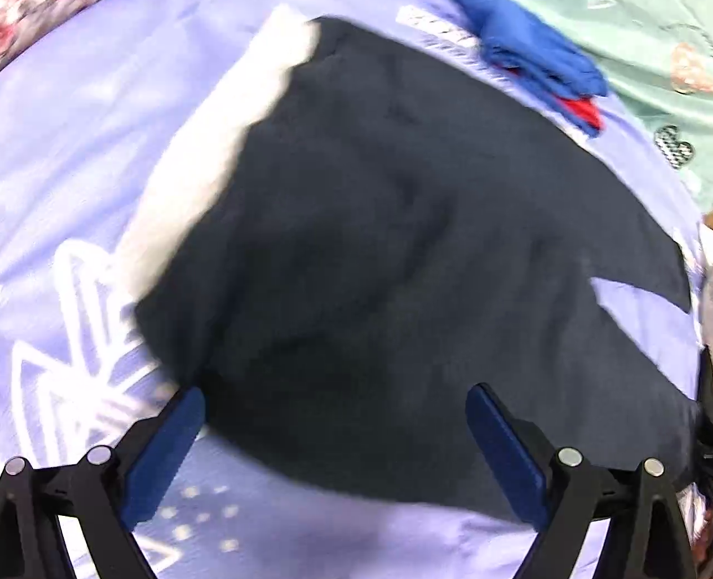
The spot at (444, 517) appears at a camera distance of twelve centimetres.
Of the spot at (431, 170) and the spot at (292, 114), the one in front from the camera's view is the spot at (292, 114).
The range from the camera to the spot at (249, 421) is eleven centimetres.
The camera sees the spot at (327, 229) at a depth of fourteen centimetres.
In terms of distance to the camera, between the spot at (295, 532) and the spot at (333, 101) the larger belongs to the spot at (333, 101).
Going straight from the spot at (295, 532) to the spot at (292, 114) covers nineteen centimetres.
